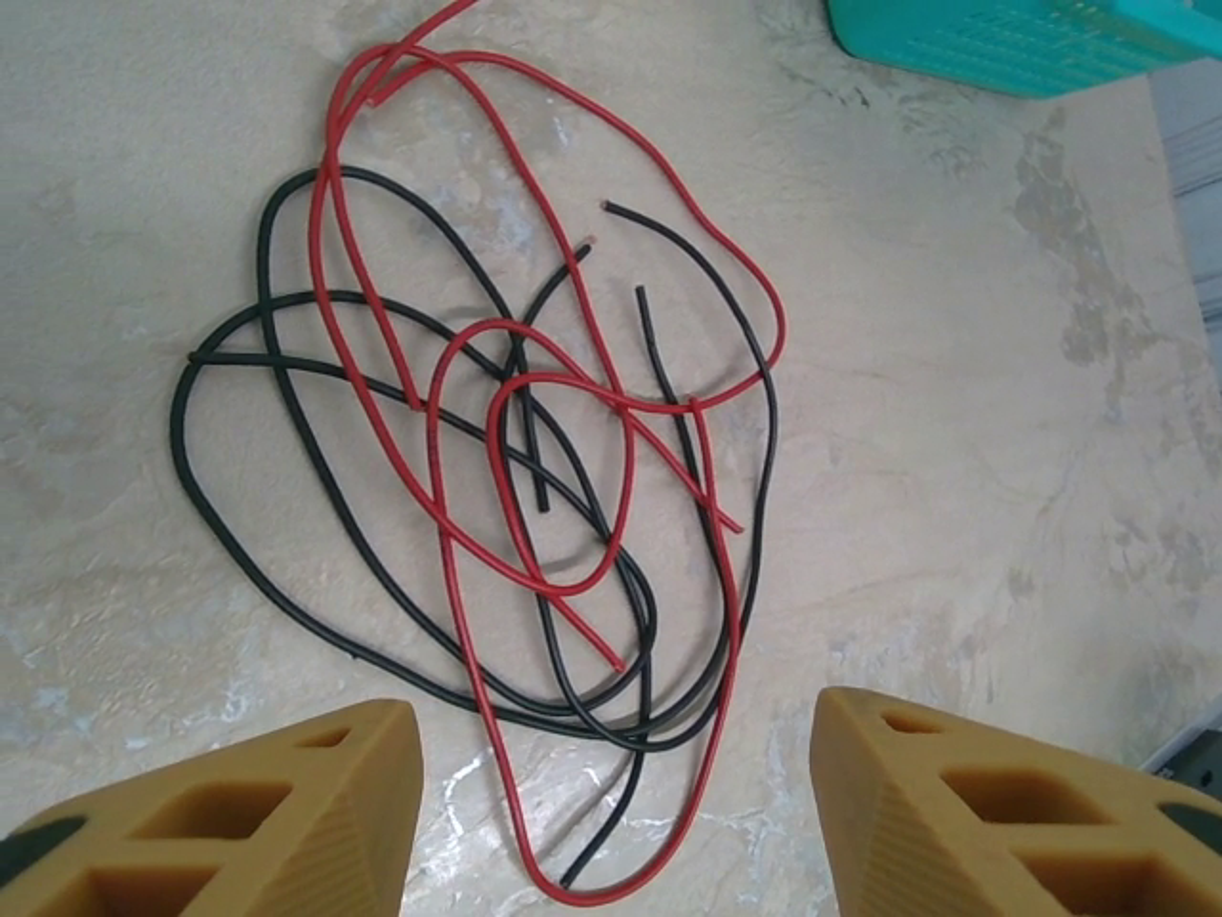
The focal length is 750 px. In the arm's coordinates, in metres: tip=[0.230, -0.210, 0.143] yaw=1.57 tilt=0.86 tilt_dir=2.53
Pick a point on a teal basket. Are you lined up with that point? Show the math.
Teal basket: pixel (1037, 48)
Spot straight below the gripper: (344, 664)
Error right in the image ≈ 0.284 m
Error up in the image ≈ 0.277 m
Image right, in the arm's axes = (cos(yaw), sin(yaw)) = (cos(1.57), sin(1.57)) = (0.001, 1.000)
Image up, in the arm's axes = (-sin(yaw), cos(yaw)) = (-1.000, 0.001)
Move = error right × image right + error up × image up = 0.284 × (0.001, 1.000) + 0.277 × (-1.000, 0.001) = (-0.277, 0.284) m
Goal = tip + move = (0.230, -0.210) + (-0.277, 0.284) = (-0.047, 0.074) m
Distance to move = √((-0.277)² + 0.284²) = 0.397 m
Lined up (within 0.02 m)? 0.397 ≥ 0.02, so no
